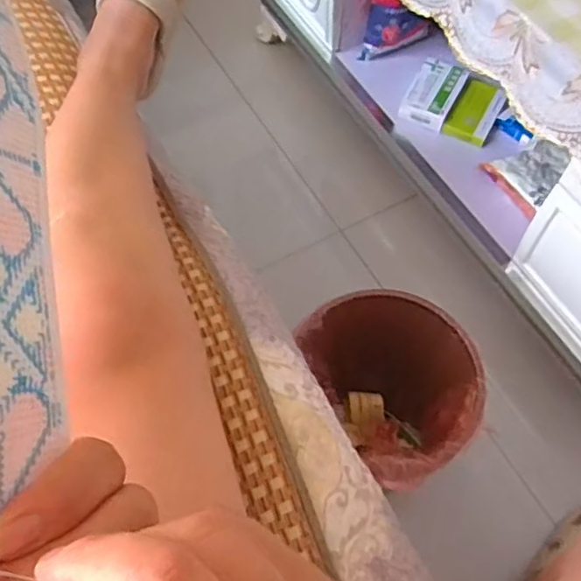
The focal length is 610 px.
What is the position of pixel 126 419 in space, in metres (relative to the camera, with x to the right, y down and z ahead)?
(-0.110, 0.086, 0.409)

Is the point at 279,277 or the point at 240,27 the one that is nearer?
the point at 279,277

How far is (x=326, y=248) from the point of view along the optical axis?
1165mm

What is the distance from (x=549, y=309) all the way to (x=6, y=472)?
88.1 centimetres

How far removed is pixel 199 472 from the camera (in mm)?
431

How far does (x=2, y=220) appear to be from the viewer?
0.615 ft

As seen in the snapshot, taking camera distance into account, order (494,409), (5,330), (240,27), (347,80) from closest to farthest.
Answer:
(5,330) < (494,409) < (347,80) < (240,27)

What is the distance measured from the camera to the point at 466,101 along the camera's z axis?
107.7 centimetres

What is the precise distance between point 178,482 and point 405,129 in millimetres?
858

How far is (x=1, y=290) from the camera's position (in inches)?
7.18

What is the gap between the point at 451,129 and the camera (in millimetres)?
1067

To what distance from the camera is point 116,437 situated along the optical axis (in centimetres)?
40.2

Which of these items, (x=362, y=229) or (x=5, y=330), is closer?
(x=5, y=330)

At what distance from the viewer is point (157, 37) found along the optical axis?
2.454ft

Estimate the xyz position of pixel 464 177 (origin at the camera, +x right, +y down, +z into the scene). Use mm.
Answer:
(302, -197, 1061)

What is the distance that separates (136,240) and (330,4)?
793 mm

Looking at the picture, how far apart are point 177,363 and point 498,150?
0.796 m

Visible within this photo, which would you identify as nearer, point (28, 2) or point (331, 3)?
point (28, 2)

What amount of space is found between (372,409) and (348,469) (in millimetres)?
383

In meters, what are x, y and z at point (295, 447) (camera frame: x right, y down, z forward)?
(0.004, 0.129, 0.503)

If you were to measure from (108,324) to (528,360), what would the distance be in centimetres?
80.2

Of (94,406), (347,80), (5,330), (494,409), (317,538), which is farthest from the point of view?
(347,80)

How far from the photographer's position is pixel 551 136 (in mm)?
705
